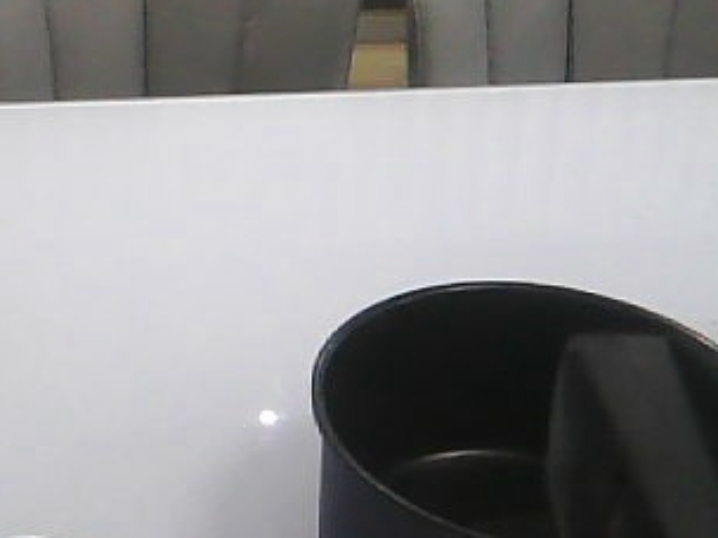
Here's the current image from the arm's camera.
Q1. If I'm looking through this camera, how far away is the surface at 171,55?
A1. Looks like 55.0 in.

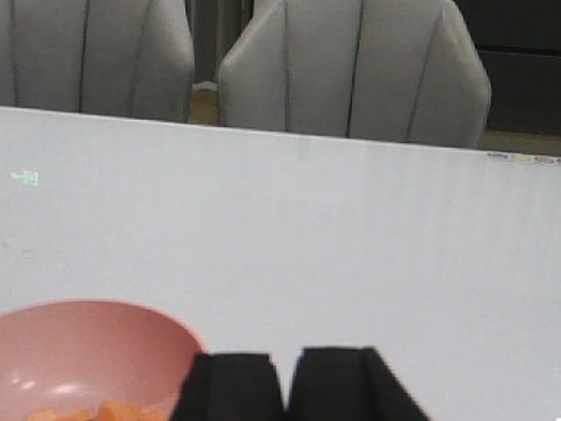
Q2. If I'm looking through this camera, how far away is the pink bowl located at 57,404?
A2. Looks like 15.7 in.

